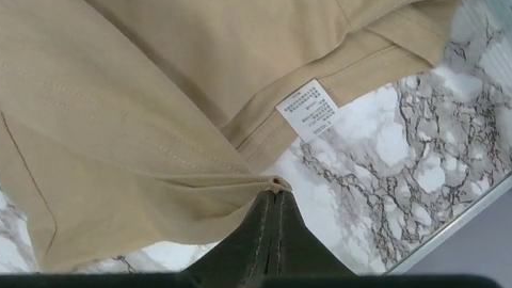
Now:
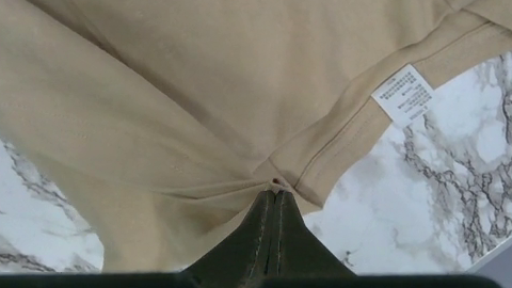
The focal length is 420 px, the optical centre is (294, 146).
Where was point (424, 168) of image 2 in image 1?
[323, 171]
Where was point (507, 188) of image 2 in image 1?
[414, 192]
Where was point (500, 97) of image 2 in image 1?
[396, 99]
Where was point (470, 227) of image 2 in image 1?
[380, 232]
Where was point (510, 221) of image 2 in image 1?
[421, 226]
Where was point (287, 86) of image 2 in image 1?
hidden
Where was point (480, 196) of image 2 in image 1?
[387, 200]
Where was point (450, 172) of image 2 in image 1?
[352, 175]
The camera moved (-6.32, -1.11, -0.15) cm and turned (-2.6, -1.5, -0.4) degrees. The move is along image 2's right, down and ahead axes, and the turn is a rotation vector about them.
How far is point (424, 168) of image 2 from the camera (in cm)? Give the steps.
Match in image 1: (323, 171)
Lens distortion: small
Without the rotation = (323, 171) rotated by (2.6, 1.5, 0.4) degrees = (334, 152)
Shift in x = 334 − 424 = -90 px
Pixels from centre = 334 − 294 = 40 px
Depth = (focal length × move right − pixels from centre × move ahead) ÷ shift = (420 × (-6.32) − 40 × (-0.15)) ÷ (-90) = (-2654.4 − (-6)) ÷ (-90) = -2648.4 ÷ (-90) = 29.4 cm
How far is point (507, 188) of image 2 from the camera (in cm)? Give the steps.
Match in image 1: (414, 192)
Lens distortion: small
Without the rotation = (414, 192) rotated by (2.6, 1.5, 0.4) degrees = (425, 174)
Shift in x = 425 − 507 = -82 px
Pixels from centre = 425 − 294 = 131 px
Depth = (focal length × move right − pixels from centre × move ahead) ÷ shift = (420 × (-6.32) − 131 × (-0.15)) ÷ (-82) = (-2654.4 − (-19.65)) ÷ (-82) = -2634.75 ÷ (-82) = 32.1 cm
